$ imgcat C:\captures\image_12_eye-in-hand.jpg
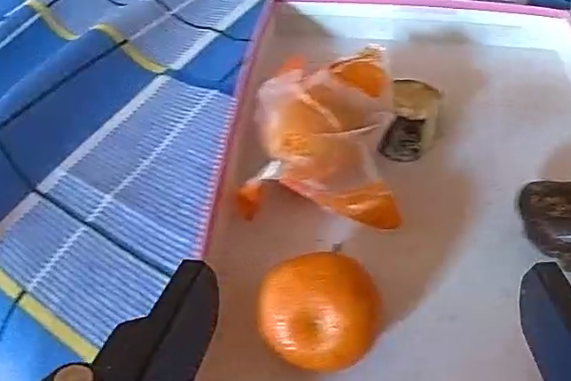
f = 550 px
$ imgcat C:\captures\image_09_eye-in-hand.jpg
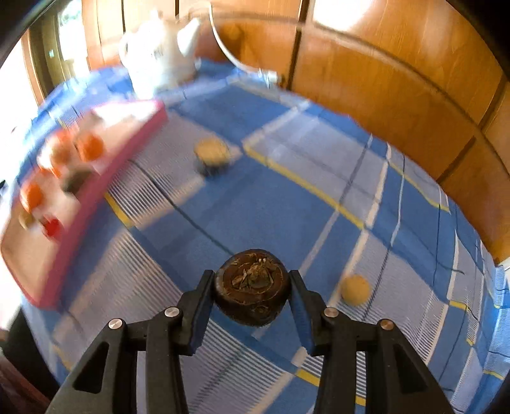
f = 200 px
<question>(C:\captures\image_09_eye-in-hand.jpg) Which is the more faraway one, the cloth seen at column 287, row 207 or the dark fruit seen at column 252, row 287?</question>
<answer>the cloth</answer>
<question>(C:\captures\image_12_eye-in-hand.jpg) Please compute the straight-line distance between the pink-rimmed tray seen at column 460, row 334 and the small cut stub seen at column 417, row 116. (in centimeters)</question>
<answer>10.0 centimetres</answer>
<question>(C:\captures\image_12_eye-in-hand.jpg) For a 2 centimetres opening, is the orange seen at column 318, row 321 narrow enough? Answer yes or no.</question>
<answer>no</answer>
